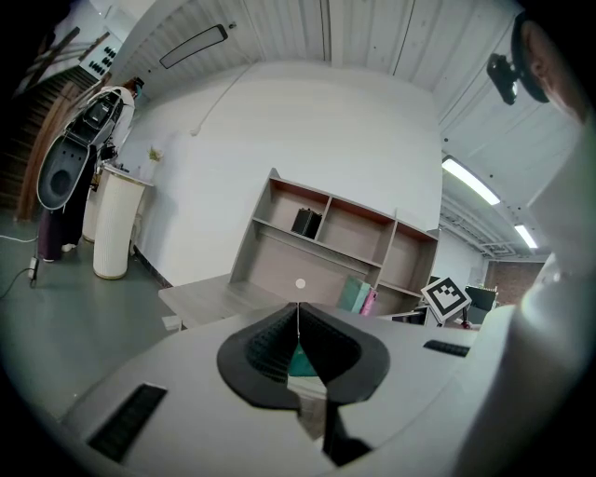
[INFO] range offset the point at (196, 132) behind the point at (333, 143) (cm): 20.0
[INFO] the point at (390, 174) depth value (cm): 69.1
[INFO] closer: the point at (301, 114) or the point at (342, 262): point at (342, 262)
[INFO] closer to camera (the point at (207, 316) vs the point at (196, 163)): point at (207, 316)
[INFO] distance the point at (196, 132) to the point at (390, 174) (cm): 161.6
